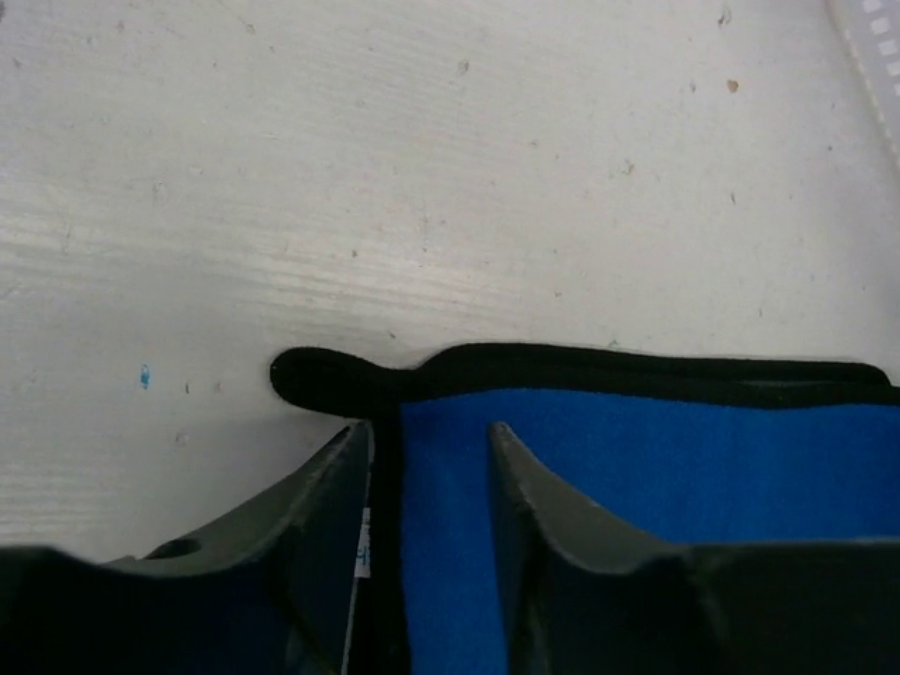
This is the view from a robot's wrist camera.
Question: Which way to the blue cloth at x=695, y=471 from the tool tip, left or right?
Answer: right

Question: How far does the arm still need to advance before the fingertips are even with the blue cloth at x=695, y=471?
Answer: approx. 0.027 m

